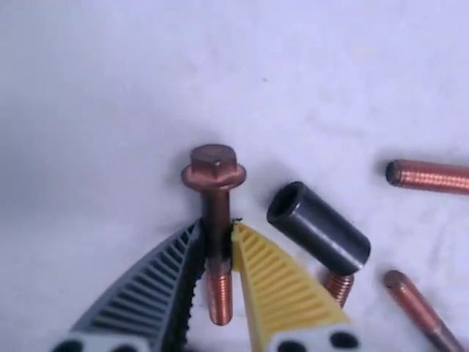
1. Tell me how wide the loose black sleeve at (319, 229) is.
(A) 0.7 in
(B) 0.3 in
(A)
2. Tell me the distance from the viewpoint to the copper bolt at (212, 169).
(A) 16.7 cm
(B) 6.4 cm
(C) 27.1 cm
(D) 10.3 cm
(D)
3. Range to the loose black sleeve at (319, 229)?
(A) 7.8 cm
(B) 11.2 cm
(B)
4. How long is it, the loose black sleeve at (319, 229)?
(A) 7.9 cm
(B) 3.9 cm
(B)
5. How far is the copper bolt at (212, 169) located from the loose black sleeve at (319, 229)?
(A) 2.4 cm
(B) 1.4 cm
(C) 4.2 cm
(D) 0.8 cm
(C)
